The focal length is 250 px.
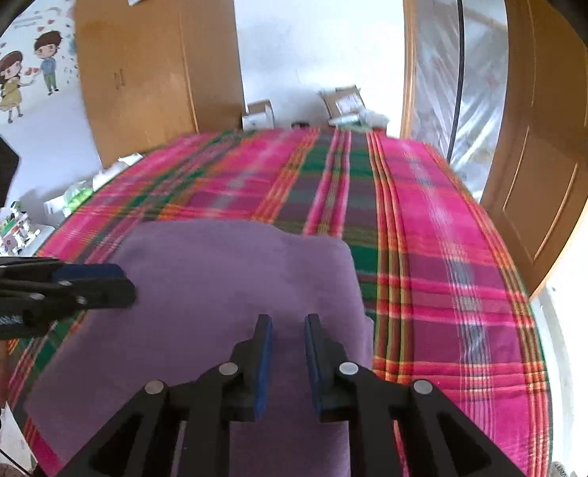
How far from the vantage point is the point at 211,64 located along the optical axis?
0.93 m

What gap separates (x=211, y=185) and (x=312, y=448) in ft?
1.15

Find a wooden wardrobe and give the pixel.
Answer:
(141, 67)

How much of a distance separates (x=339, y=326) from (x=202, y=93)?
3.823 ft

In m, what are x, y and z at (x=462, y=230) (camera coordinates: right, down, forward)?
(0.204, -0.013, 0.243)

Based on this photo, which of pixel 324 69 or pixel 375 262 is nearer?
pixel 375 262

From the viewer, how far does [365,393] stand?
0.06 metres

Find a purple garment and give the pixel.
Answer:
(232, 280)

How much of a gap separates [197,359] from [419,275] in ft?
0.62

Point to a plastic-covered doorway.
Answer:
(462, 71)

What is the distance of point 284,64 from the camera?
116.5cm

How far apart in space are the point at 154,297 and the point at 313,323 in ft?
0.37

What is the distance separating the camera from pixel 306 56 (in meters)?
1.10

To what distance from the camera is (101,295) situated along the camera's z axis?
108 mm

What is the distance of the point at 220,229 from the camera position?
0.656 ft

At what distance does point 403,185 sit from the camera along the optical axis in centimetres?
32.9

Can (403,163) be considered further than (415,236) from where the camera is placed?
Yes

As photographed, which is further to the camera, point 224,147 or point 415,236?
point 224,147

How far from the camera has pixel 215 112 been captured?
1.07 m

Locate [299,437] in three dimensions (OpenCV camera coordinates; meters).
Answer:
(0.003, 0.097, 0.089)
